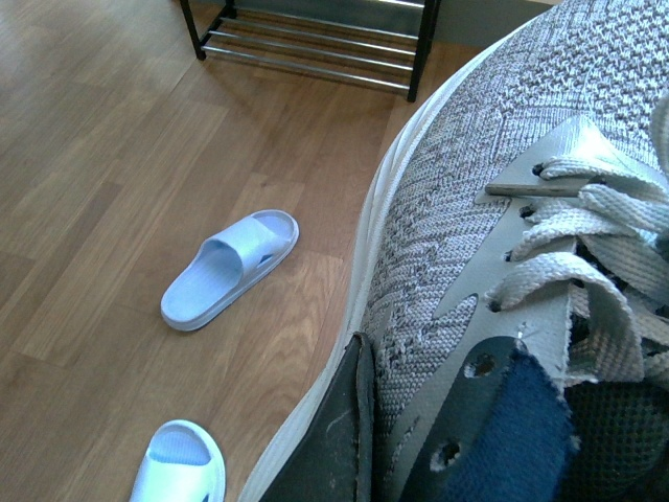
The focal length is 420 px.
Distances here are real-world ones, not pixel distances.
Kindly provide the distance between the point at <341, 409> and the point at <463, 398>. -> Approximately 21 mm
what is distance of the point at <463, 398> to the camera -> Approximately 69 mm
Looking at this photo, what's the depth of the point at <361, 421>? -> Approximately 70 mm
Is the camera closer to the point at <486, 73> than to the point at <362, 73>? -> Yes
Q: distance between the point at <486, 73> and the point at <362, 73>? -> Approximately 832 mm
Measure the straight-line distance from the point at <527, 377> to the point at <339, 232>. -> Approximately 634 mm
